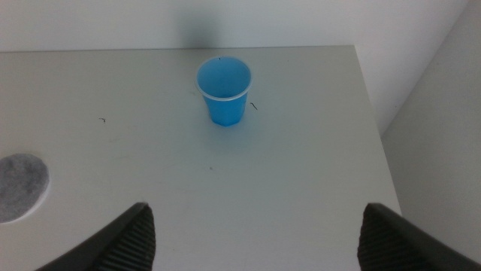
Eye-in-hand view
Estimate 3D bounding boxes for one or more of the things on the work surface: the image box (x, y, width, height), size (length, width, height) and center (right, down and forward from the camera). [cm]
1. blue plastic cup: [196, 56, 56, 70]; [7.2, 6.8, 7.4]; [-2.1, -5.4, 45.7] cm

